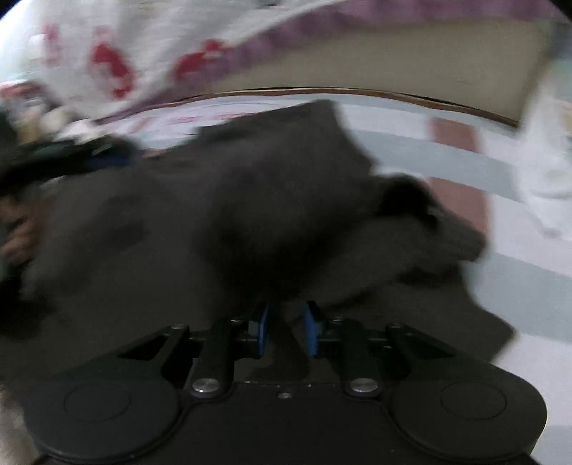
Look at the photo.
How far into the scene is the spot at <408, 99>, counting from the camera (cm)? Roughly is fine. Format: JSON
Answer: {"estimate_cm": 31}
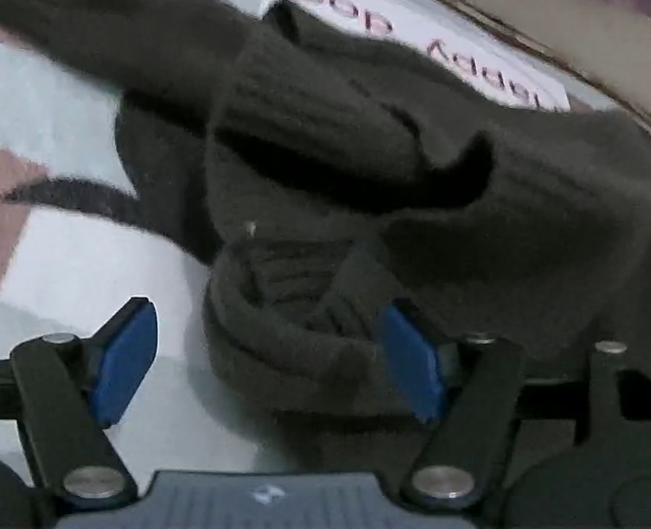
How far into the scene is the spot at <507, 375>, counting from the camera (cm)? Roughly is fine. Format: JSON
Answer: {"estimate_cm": 9}
